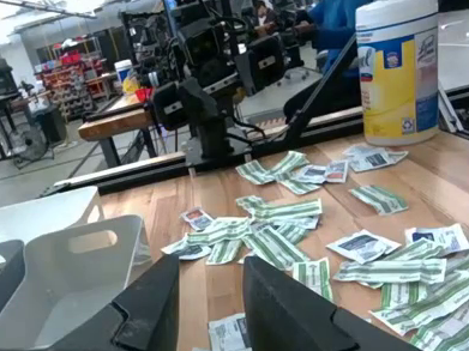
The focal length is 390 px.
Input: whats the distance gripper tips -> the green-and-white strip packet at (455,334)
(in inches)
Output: 10.3 in away.
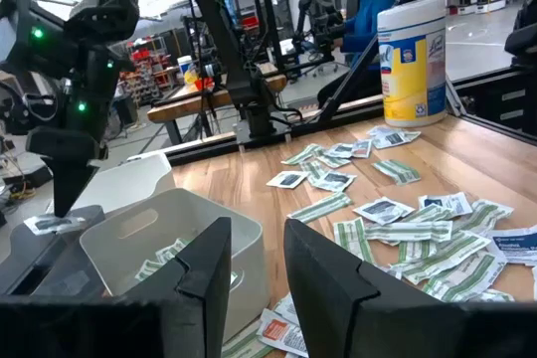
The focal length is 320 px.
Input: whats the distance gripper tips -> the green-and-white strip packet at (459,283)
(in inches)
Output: 10.3 in away.
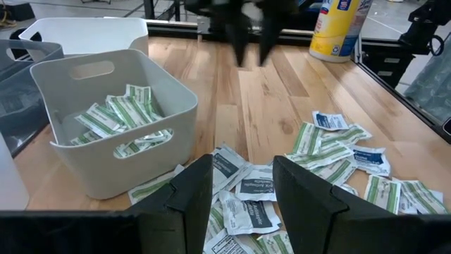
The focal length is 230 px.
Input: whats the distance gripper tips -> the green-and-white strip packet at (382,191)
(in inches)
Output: 9.5 in away.
